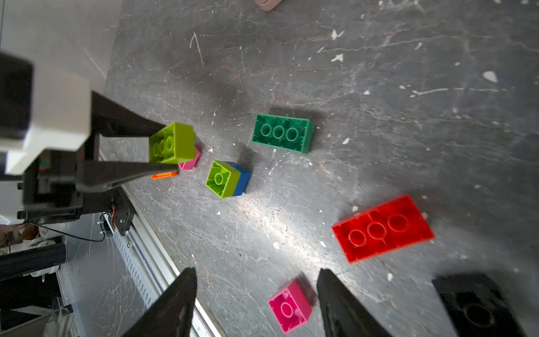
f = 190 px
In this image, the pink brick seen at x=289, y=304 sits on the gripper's right.
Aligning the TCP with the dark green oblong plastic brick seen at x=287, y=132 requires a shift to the right.
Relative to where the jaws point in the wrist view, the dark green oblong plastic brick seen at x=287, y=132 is 1.2 inches up.
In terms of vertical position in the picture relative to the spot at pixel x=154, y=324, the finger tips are further up.
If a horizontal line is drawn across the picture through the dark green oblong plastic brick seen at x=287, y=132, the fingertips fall below it.
